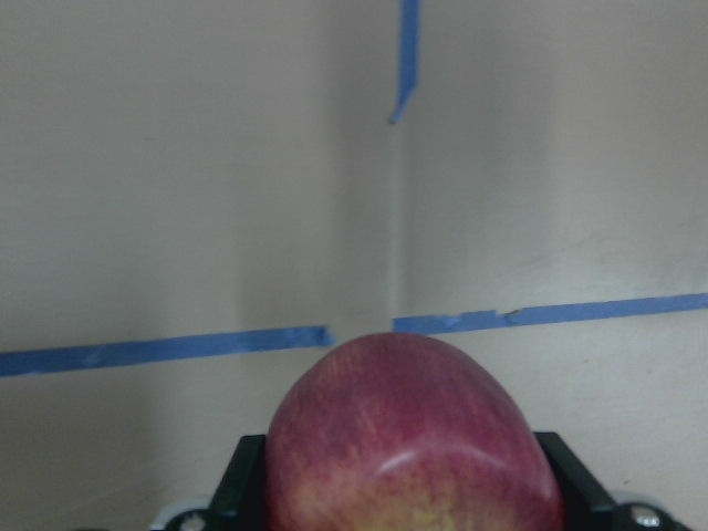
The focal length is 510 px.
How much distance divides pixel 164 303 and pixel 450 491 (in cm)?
15.4

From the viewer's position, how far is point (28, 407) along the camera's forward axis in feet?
0.683

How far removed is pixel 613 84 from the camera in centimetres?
27.7

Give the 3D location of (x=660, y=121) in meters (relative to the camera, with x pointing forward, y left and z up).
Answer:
(0.290, -0.172, 0.083)

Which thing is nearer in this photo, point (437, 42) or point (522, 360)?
point (437, 42)

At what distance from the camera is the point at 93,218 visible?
0.683ft

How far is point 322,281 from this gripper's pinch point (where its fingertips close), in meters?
0.099

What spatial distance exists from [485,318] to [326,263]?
0.091m

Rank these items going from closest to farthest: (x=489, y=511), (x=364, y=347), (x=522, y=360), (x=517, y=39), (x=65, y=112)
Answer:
(x=489, y=511)
(x=364, y=347)
(x=65, y=112)
(x=517, y=39)
(x=522, y=360)

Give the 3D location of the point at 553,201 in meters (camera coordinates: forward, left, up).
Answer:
(0.274, -0.105, 0.035)

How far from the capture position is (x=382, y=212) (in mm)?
245

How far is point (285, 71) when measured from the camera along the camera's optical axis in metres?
0.225

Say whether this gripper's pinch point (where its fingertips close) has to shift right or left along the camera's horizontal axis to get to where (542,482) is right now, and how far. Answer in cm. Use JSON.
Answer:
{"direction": "right", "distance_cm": 3.1}

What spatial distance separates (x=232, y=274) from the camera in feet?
0.745

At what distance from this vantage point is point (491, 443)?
0.116m

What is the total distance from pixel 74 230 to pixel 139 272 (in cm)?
3.0

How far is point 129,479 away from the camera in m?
0.223

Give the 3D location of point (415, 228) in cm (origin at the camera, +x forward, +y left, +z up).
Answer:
(25.1, -2.9, 1.9)

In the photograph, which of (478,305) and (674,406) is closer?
(478,305)

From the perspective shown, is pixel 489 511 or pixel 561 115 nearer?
pixel 489 511

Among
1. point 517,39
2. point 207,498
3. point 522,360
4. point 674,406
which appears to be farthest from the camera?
point 674,406

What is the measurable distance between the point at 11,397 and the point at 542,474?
0.202 m

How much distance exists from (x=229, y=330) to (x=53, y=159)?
98 millimetres

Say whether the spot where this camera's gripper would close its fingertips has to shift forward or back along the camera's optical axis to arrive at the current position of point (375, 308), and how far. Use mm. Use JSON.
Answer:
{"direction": "forward", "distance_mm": 89}

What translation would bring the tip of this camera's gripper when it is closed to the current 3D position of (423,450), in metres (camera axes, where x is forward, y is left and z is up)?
(-0.048, -0.002, 0.017)

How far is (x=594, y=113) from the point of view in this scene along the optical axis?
27.6 cm
